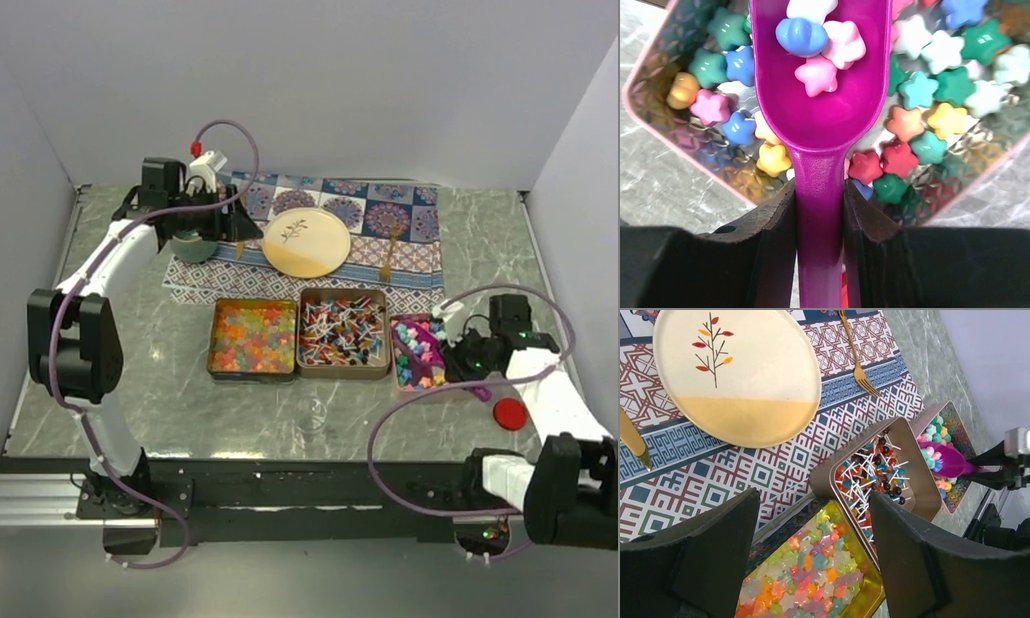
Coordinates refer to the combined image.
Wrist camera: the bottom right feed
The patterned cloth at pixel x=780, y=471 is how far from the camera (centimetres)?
About 33.7 centimetres.
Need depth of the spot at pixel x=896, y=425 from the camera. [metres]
About 0.423 metres.
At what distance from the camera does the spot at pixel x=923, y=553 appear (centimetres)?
About 7.1 centimetres.
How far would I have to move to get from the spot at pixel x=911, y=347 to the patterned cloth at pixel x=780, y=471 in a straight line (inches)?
About 16.0 inches.
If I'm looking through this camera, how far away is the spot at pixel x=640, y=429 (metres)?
About 0.253 metres.
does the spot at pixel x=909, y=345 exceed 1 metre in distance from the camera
No.
